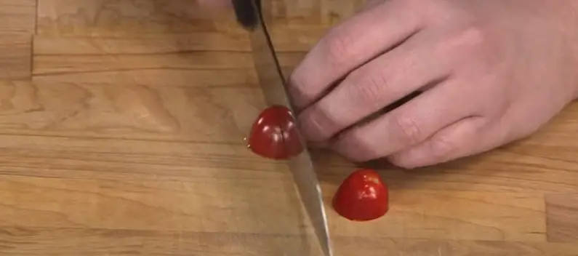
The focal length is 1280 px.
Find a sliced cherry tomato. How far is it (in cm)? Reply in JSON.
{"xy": [275, 134], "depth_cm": 55.2}
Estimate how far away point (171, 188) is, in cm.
55.3
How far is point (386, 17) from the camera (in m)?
0.532
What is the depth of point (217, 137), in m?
0.565
